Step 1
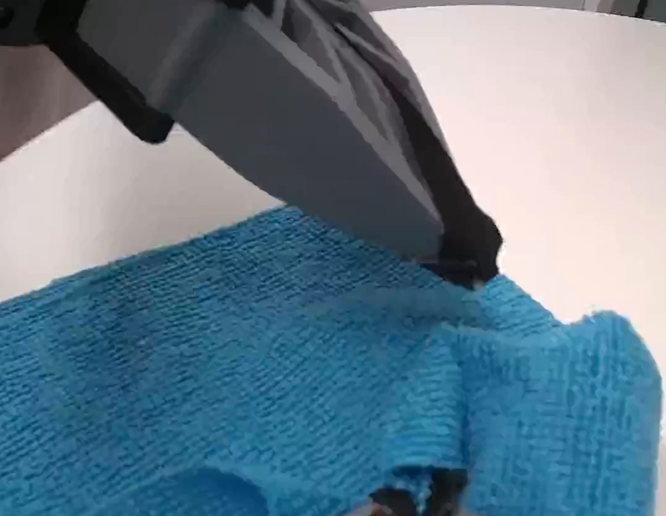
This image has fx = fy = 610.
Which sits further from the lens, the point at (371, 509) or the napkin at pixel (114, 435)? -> napkin at pixel (114, 435)
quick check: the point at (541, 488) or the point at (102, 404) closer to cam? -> point at (541, 488)
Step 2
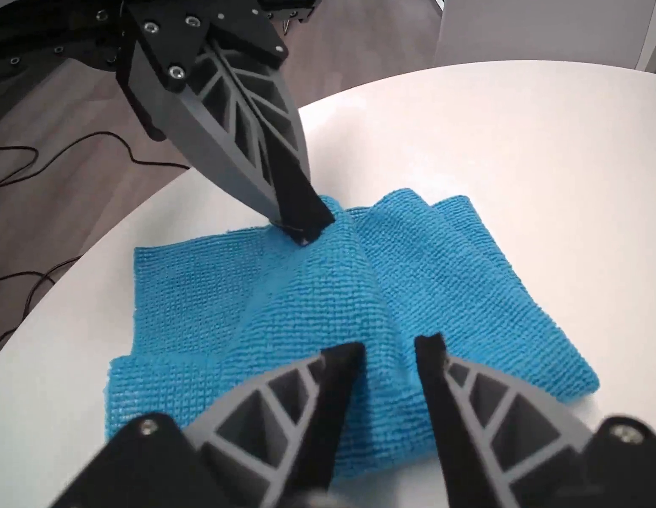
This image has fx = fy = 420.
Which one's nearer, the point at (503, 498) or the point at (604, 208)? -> point at (503, 498)
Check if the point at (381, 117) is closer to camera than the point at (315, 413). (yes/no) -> No.
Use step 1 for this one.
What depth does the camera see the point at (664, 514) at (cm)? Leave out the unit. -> 11.8
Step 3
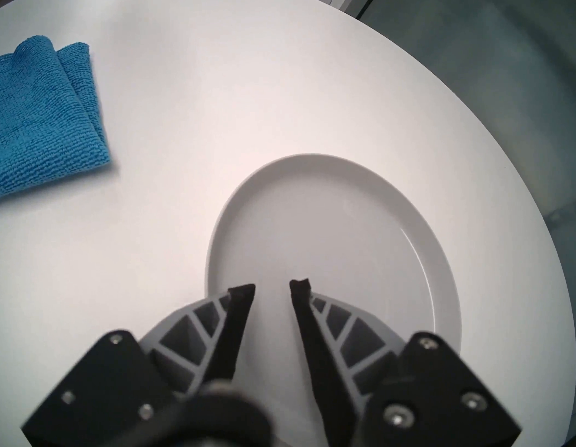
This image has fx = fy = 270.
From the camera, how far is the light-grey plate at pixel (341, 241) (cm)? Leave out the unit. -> 19.1
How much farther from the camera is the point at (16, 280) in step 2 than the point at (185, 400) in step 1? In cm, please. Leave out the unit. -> 104.9
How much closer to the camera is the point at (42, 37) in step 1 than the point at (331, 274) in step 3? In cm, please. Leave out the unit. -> 5.8
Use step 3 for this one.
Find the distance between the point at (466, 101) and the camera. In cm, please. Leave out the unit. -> 66.9
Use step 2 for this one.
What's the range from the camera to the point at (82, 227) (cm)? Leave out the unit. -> 133.6
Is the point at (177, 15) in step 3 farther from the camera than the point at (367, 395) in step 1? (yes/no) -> Yes.
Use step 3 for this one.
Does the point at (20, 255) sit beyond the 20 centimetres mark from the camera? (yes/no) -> No.
